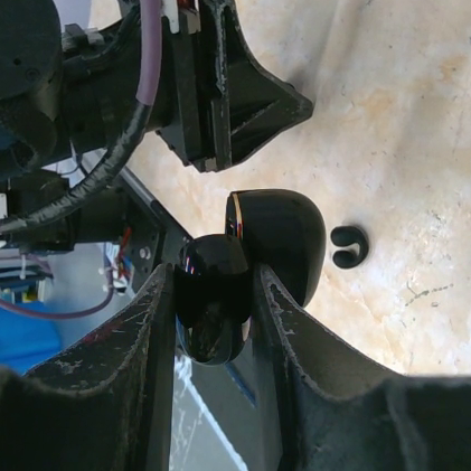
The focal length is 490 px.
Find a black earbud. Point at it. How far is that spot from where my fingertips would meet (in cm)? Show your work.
Where the fingertips would meet: pixel (217, 272), depth ~ 14.9 cm
Black earbud: pixel (347, 236), depth ~ 29.2 cm
Forward = object depth - fingertip depth = 29.2 - 14.9 = 14.3 cm
Right of the fingertips ~ 7.4 cm
Down from the fingertips ~ -0.2 cm
Straight-line distance = sqrt(forward**2 + right**2 + down**2) = sqrt(14.3**2 + 7.4**2 + (-0.2)**2) = 16.1 cm
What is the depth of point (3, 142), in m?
0.196
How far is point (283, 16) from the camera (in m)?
0.350
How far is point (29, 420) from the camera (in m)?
0.040
